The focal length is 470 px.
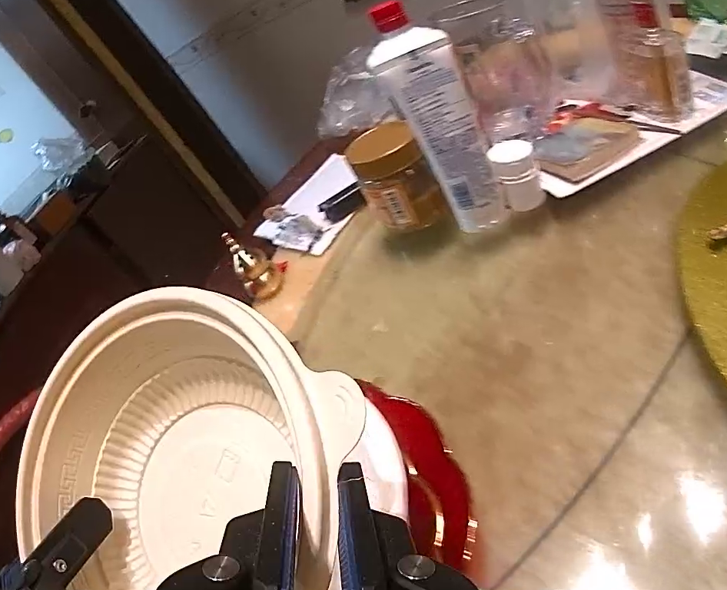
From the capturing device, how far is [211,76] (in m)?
1.643

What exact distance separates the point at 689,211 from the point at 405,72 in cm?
23.8

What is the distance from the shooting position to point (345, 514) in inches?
3.75

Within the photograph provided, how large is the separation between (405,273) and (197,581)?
0.371 m

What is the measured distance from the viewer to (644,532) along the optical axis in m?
0.199

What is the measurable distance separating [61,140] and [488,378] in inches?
49.51

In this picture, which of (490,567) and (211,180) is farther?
(211,180)

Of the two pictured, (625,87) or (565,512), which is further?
(625,87)

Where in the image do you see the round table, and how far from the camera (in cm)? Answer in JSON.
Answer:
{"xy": [587, 401], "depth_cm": 26.9}

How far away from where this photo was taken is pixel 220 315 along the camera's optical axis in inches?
5.66

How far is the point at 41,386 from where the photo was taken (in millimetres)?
875

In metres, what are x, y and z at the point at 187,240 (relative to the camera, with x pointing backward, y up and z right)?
(-1.405, 0.182, -0.540)

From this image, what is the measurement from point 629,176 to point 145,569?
471 millimetres

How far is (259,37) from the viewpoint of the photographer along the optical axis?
149.9 cm

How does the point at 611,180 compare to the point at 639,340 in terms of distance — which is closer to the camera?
the point at 639,340

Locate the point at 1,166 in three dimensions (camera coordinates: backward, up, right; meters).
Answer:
(-0.972, 0.392, -0.945)

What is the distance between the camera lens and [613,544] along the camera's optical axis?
0.665ft

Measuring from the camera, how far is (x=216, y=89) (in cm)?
168.3
